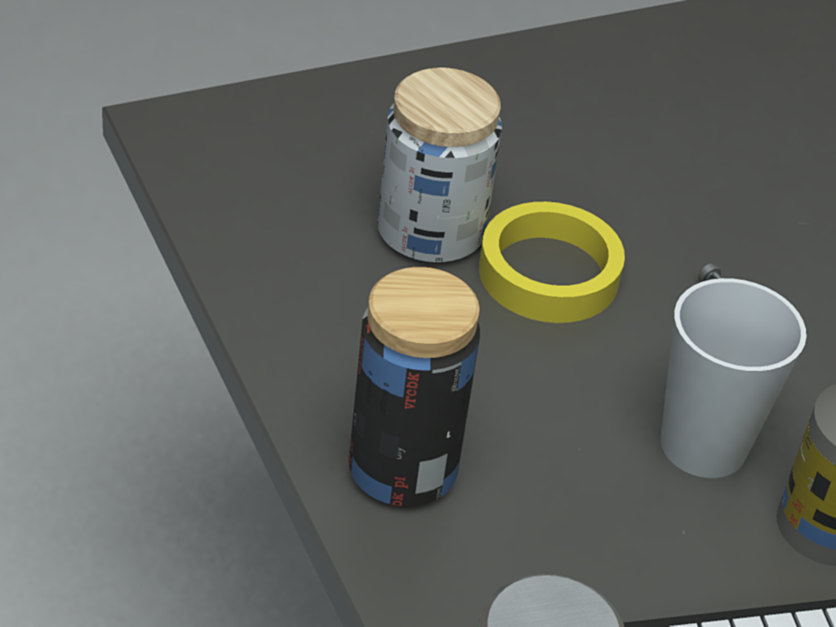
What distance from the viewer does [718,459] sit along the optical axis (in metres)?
1.090

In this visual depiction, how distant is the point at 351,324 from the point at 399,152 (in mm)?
118

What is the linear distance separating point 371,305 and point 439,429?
0.284 feet

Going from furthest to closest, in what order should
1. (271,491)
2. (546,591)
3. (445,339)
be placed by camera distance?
(271,491) > (445,339) > (546,591)

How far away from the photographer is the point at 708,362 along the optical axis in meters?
1.028

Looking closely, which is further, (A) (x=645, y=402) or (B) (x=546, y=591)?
(A) (x=645, y=402)

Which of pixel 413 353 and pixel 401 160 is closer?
pixel 413 353

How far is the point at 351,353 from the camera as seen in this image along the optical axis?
3.791 feet

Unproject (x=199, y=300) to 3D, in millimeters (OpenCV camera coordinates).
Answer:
(-145, -9, 1180)

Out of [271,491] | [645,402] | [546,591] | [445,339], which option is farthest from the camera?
[271,491]

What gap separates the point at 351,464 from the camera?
3.503 feet

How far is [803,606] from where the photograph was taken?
3.349 ft

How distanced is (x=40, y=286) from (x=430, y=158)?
1015 millimetres

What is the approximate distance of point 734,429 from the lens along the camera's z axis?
1.067 m

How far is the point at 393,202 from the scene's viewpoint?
1201 mm

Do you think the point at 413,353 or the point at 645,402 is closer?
the point at 413,353

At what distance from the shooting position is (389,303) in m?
0.985

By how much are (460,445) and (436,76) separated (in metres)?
0.272

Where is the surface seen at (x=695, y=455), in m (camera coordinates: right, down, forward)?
(0.171, 0.088, 1.091)

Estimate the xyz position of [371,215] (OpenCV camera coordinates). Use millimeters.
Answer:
(-33, -69, 1256)

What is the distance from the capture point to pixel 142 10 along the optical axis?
248.6 centimetres

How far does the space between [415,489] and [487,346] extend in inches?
6.12

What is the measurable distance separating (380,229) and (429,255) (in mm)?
42
